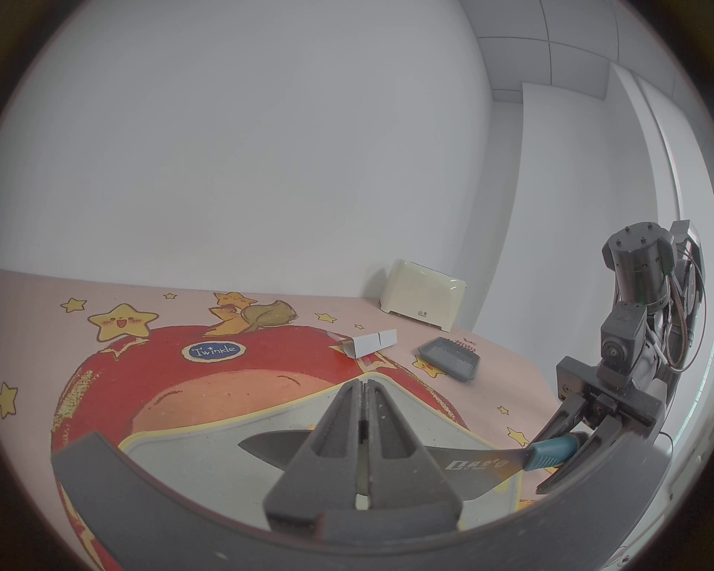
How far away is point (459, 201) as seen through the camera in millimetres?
1095

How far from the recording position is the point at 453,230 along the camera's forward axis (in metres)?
1.151

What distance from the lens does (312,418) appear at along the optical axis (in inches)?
5.29

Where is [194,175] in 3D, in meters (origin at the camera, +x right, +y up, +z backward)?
(-0.247, 0.163, -0.209)

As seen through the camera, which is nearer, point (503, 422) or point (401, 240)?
point (503, 422)

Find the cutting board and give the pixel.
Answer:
(209,464)

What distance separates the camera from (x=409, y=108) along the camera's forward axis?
18.96 inches

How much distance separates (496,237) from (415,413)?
1.606m

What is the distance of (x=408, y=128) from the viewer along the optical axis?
51.3cm

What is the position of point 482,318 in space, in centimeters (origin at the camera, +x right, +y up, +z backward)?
(82.2, -22.6, -117.1)

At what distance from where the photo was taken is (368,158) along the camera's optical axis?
17.66 inches

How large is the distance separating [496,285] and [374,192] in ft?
3.597

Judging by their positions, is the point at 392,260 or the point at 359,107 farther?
the point at 392,260

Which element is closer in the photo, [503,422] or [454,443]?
[454,443]

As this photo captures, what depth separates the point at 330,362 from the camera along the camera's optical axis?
228mm

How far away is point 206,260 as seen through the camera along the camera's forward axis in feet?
0.881

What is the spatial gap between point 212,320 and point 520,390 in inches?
20.77

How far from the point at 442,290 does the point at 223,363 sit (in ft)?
1.750
